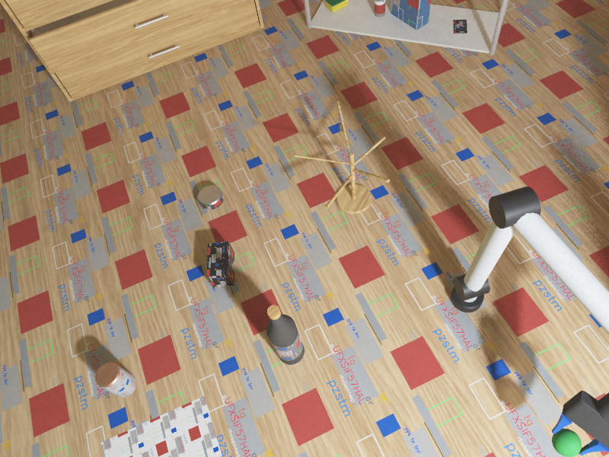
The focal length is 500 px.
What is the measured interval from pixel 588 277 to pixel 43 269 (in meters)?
1.580

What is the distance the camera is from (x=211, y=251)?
1534mm

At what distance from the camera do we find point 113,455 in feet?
4.349

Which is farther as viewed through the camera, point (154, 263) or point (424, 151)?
point (424, 151)

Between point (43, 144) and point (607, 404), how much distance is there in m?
2.028

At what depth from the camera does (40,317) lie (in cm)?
156.9

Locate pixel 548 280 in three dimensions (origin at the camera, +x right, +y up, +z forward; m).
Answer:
(0.704, -0.150, 1.439)

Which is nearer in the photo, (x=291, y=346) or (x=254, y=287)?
(x=291, y=346)

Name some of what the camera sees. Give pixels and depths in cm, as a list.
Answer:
- bottle [284,337]: 123.0 cm
- can [210,197]: 169.5 cm
- ball [566,442]: 104.8 cm

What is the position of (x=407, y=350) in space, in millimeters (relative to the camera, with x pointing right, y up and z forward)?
(286, -338, 1380)

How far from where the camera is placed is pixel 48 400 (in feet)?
4.675

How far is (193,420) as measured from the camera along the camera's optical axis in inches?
53.06

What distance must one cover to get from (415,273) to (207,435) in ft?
2.432

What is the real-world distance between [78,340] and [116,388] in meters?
0.274

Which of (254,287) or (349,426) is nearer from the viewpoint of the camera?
(349,426)

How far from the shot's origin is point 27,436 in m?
1.378

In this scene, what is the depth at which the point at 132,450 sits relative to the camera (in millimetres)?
1326

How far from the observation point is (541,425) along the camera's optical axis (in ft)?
4.081
